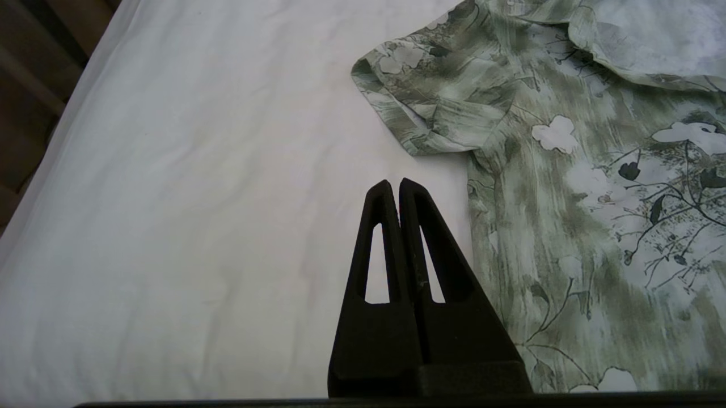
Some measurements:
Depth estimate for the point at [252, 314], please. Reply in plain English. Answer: It's roughly 27.4 cm from the lens.
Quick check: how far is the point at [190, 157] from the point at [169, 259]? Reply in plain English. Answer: Roughly 10.3 cm.
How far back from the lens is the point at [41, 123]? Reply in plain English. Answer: Depth: 116.2 cm.
